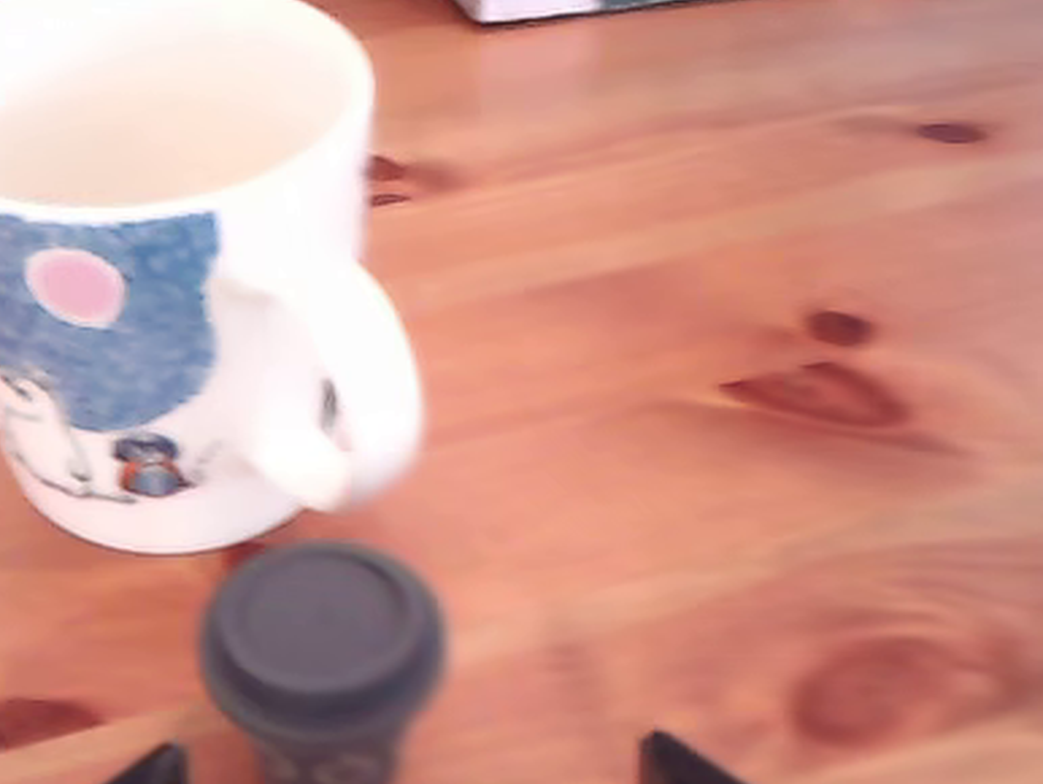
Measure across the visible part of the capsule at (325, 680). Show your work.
Real size ≈ 3.3 cm
Opposite edges: (204, 627), (414, 720)
Size in pixels = √((414 - 204)² + (720 - 627)²) = 230 px
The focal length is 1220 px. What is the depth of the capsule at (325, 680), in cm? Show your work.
Distance = focal length × real size / size in pixels = 1220 × 3.3 / 230 = 17.5 cm
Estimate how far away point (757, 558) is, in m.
0.240
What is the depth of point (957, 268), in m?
0.309
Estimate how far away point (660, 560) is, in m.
0.239
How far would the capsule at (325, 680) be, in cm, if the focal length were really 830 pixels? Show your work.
Distance = focal length × real size / size in pixels = 830 × 3.3 / 230 = 11.9 cm
